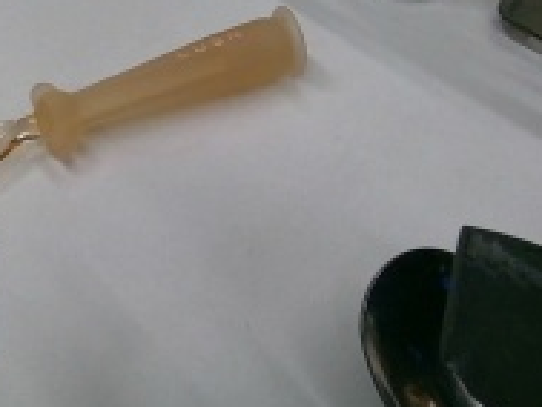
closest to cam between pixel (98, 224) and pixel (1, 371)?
Pixel (1, 371), by the look of it.

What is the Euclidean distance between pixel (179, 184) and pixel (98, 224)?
I'd say 24 mm.

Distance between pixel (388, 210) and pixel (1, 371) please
Best guess: 101 mm.

